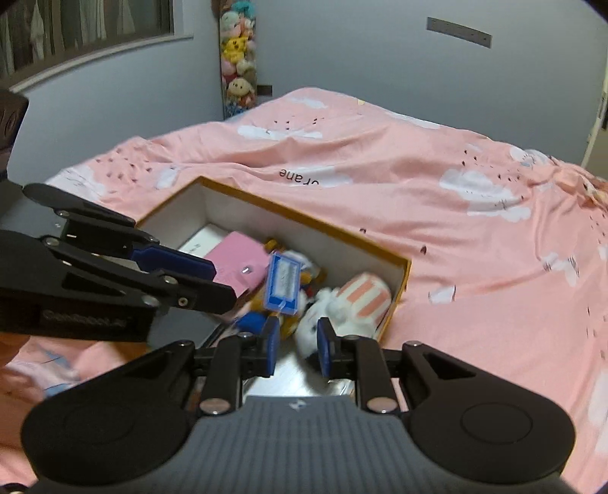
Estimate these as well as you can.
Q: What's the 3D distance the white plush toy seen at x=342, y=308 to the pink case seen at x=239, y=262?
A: about 13.7 cm
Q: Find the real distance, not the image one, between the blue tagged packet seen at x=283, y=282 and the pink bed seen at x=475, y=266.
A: about 31.6 cm
